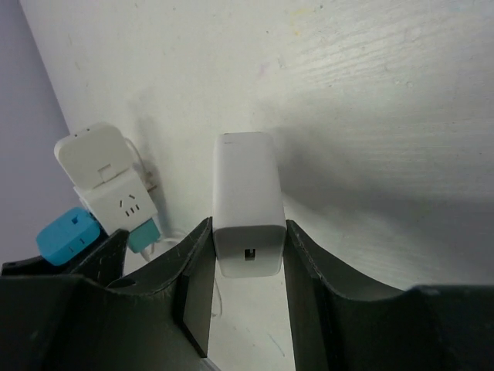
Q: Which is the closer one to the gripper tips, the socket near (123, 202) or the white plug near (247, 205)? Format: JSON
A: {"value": "white plug"}
